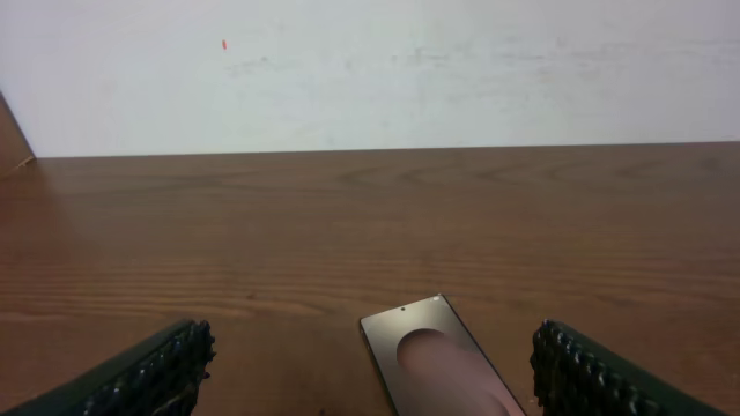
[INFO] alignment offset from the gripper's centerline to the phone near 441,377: Right: 0.047 m; down: 0.144 m.
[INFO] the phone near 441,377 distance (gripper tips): 0.186 m.
